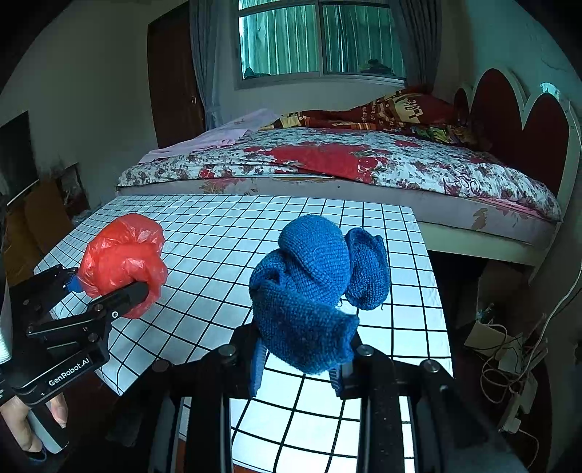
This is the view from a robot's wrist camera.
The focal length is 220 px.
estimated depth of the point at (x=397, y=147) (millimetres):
682
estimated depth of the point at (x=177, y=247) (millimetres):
416
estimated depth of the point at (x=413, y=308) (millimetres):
253
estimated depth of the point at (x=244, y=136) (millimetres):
1052
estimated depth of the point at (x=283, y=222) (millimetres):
453
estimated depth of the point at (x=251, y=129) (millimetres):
1213
